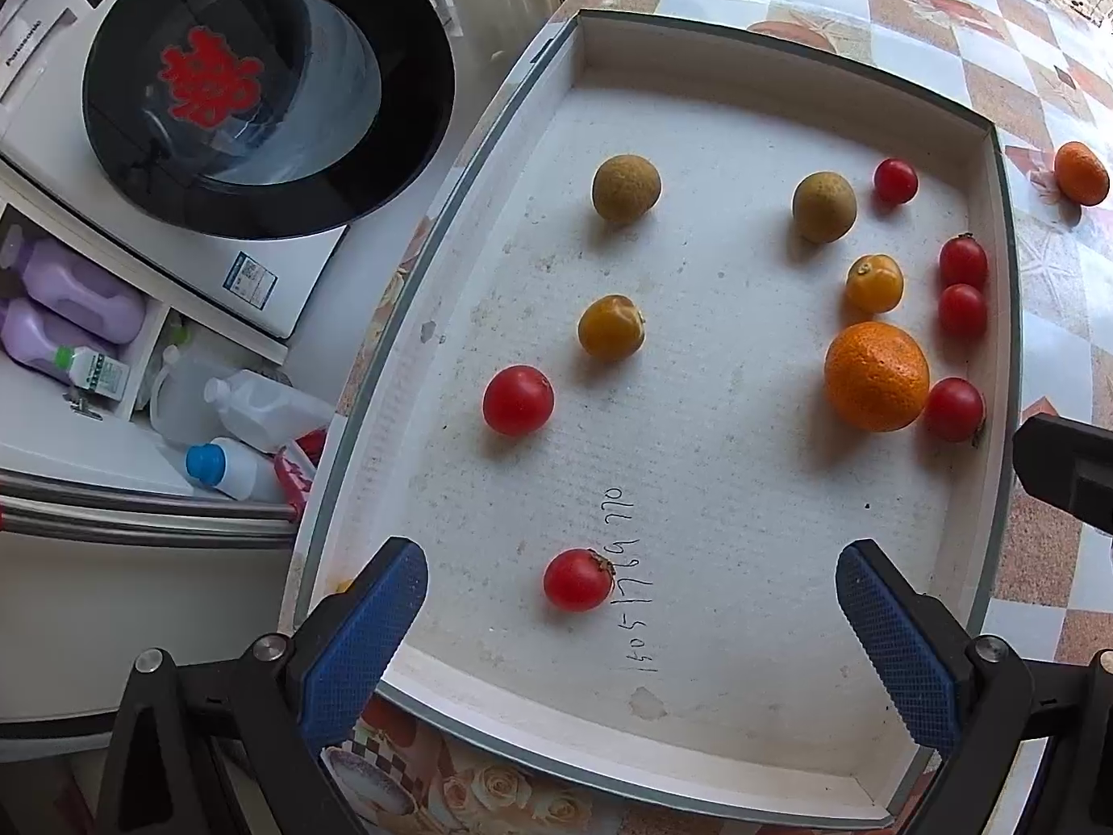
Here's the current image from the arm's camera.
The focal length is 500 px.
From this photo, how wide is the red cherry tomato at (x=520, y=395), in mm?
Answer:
23
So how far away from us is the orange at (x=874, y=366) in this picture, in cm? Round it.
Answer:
14
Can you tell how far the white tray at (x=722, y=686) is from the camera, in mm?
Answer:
145
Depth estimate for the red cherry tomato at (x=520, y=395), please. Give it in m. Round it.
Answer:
0.16
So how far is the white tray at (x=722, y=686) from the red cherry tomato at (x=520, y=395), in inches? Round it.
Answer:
5
